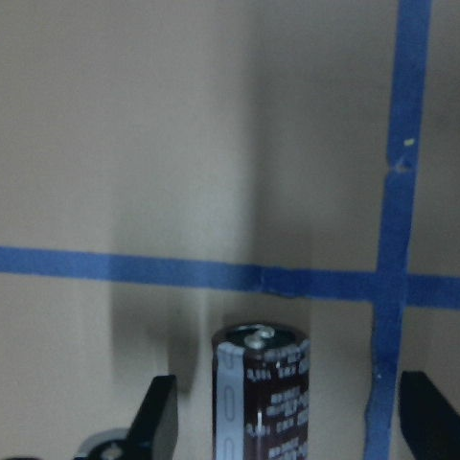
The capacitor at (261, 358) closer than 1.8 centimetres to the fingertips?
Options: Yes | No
No
